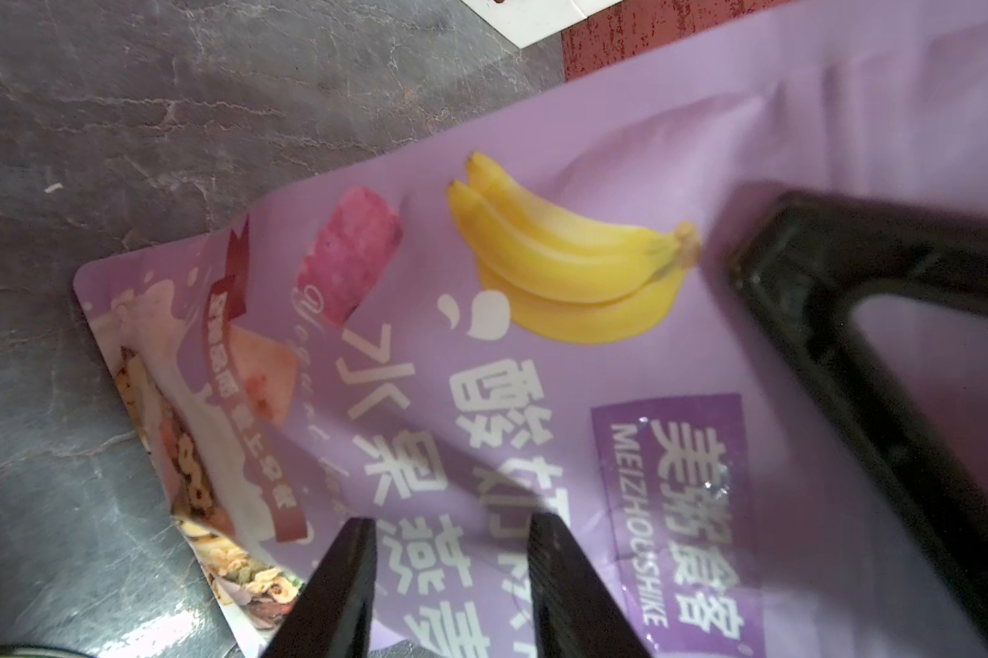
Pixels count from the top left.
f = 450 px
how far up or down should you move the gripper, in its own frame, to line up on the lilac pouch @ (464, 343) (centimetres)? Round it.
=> 4cm up
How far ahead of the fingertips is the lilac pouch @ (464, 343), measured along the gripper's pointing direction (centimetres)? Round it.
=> 1cm
